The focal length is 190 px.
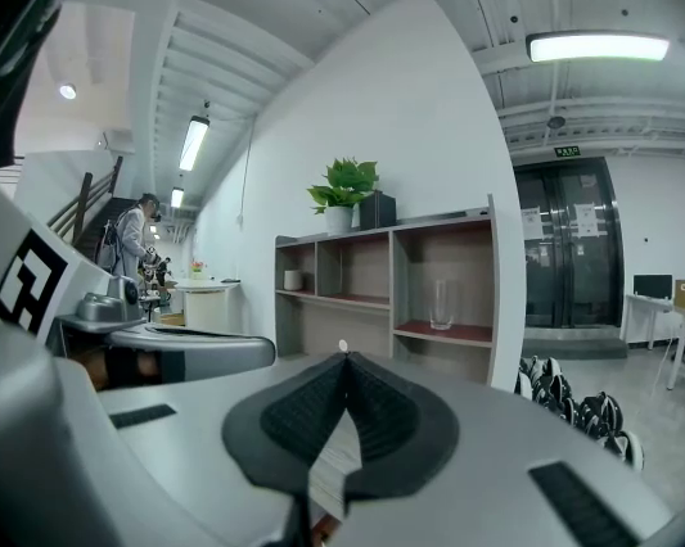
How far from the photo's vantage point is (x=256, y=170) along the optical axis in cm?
148.2

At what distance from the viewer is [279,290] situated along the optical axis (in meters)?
0.884

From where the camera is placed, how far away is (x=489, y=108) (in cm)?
37.8

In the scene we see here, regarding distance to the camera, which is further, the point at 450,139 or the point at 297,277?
the point at 297,277

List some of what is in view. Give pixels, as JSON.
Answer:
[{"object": "green exit sign", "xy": [568, 152]}]

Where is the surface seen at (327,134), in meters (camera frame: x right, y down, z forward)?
(-0.086, -0.720, 0.860)

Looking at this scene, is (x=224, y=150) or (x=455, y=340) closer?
(x=455, y=340)

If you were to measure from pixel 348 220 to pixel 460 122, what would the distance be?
1.627ft

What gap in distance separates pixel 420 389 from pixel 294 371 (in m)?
0.056

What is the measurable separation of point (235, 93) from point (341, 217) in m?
2.070

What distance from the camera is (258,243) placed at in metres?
1.378

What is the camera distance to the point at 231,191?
1.976 meters

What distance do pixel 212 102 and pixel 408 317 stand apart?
262.9 cm

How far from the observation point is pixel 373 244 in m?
0.690

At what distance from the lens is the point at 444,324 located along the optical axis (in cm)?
47.0

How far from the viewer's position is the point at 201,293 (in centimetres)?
111.9

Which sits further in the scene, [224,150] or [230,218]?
[224,150]

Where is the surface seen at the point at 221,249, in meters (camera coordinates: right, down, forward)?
(-1.477, -0.273, 2.151)
